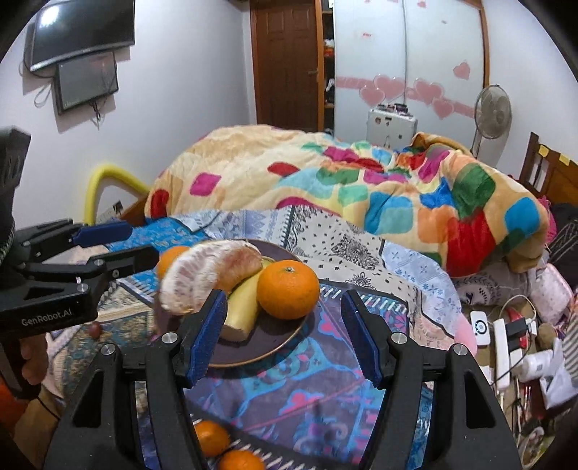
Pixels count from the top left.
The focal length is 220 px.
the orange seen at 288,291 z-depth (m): 0.200
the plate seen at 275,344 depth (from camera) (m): 0.198
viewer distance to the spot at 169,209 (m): 0.673
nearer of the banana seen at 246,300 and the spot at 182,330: spot at 182,330
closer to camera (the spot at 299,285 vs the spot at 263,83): spot at 299,285
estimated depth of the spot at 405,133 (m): 1.273
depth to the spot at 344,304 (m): 0.108
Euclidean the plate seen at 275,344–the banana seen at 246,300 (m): 0.053
